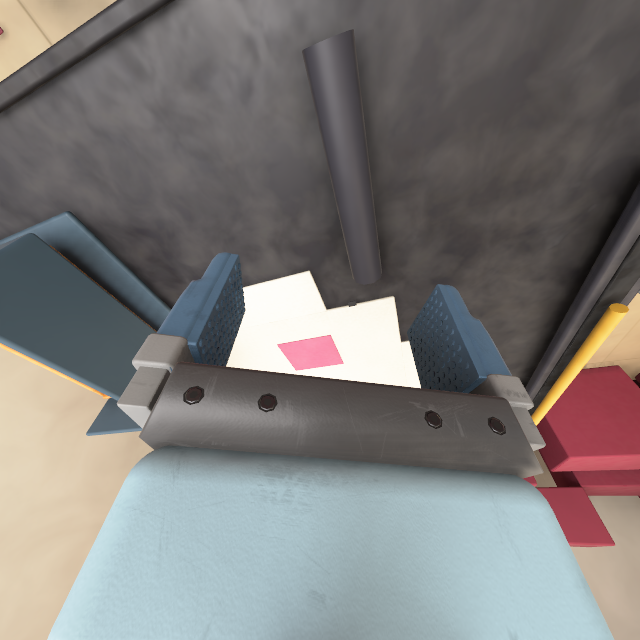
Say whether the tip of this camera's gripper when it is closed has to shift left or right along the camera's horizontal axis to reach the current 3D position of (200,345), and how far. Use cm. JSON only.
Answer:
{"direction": "left", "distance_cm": 4.7}

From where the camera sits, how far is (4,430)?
1381 mm

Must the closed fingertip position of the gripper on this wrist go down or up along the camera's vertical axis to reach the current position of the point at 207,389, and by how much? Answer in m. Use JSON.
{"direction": "down", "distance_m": 0.029}

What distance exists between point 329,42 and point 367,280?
0.633ft

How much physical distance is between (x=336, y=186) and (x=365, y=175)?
0.026 metres

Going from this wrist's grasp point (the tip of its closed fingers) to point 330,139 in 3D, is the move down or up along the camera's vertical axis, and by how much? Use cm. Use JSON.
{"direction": "up", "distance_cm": 13.1}

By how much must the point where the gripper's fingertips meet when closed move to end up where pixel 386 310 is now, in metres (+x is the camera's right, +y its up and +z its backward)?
(0.091, 0.003, -0.237)

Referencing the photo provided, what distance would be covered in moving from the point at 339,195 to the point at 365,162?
3.3cm

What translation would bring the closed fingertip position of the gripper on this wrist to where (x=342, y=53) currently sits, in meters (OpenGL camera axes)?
(0.007, 0.161, -0.029)

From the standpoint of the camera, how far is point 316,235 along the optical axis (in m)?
0.289

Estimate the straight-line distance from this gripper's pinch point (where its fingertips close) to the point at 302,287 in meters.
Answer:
0.217

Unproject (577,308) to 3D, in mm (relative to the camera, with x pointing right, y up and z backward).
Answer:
(333, 15, -319)

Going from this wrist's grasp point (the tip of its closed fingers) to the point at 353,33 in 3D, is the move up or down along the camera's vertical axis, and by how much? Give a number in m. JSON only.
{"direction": "up", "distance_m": 0.177}

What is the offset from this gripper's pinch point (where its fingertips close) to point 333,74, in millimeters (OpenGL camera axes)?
(2, 153, -35)

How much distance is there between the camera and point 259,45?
0.181 m

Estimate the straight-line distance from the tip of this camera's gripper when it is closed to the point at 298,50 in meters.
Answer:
0.196

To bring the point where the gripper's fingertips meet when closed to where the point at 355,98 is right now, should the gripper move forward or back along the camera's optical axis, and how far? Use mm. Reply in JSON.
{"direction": "forward", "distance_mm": 48}

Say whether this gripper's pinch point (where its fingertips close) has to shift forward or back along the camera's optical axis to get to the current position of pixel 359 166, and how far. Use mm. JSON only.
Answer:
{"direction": "forward", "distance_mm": 76}

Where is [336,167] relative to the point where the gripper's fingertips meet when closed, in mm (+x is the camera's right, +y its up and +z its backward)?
(6, 117, -78)

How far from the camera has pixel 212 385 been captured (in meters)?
0.062
